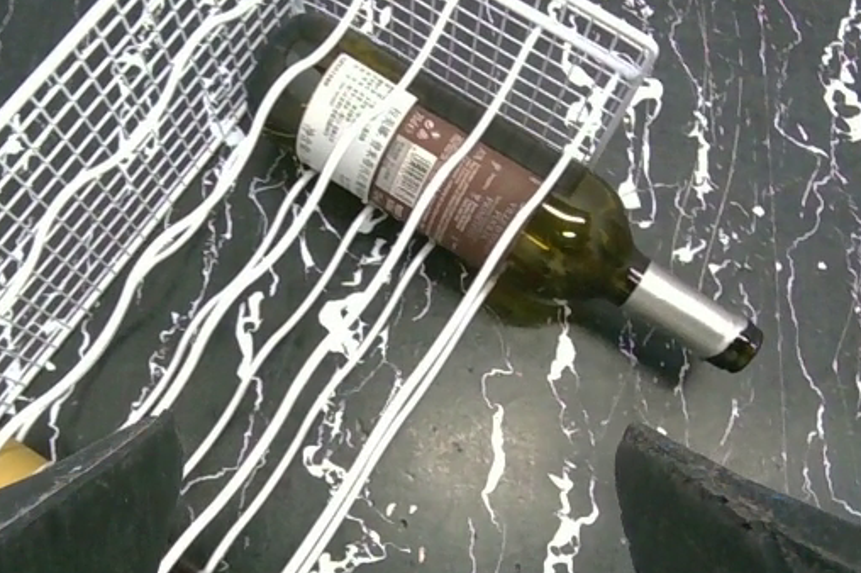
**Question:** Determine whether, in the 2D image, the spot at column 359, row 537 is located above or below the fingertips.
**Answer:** below

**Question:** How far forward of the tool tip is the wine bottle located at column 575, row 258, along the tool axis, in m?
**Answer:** 0.18

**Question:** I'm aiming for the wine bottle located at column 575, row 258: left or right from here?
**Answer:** right

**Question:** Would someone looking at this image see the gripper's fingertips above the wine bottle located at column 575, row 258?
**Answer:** no

